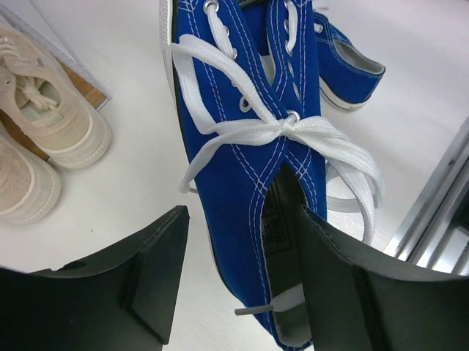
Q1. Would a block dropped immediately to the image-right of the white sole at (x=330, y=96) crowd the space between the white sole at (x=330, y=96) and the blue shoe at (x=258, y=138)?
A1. No

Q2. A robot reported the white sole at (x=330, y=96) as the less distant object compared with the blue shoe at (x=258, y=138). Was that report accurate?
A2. No

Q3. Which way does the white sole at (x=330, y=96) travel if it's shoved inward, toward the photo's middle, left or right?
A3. Left

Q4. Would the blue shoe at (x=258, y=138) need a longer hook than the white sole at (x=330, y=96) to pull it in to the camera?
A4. No

